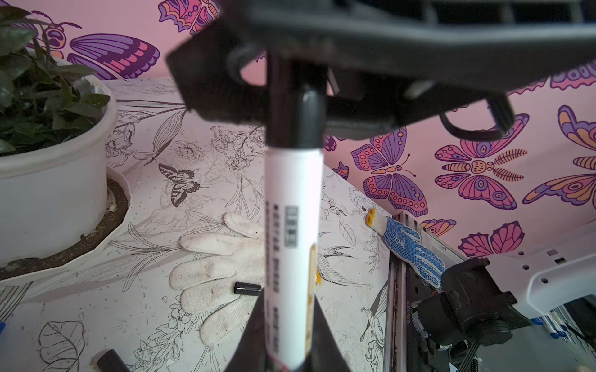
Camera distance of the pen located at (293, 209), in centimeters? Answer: I'd estimate 4.4 centimeters.
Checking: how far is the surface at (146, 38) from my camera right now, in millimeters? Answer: It's roughly 479 millimeters from the lens.
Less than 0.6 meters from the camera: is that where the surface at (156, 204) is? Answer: Yep
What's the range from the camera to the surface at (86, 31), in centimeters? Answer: Roughly 38.6 centimeters.
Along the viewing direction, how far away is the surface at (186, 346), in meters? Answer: Looks like 0.221 meters.
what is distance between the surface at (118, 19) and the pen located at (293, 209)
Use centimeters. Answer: Straight line: 59.1 centimeters.
